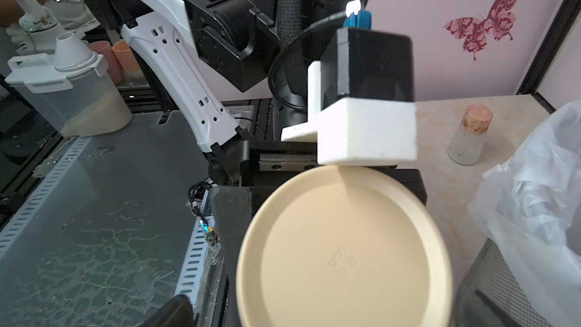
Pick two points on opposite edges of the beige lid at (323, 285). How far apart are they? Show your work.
Physical size ≈ 7.8 cm
Opposite edges: (236, 285), (452, 285)
Size in pixels = 452 - 236 = 216 px
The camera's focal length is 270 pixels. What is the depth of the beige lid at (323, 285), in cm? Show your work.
Distance = focal length * physical size / size in pixels = 270 * 7.8 / 216 = 9.8 cm
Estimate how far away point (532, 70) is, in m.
0.744
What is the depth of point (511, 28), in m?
0.681
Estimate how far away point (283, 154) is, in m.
0.171
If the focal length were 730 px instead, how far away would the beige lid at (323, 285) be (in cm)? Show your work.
Distance = focal length * physical size / size in pixels = 730 * 7.8 / 216 = 26.4 cm
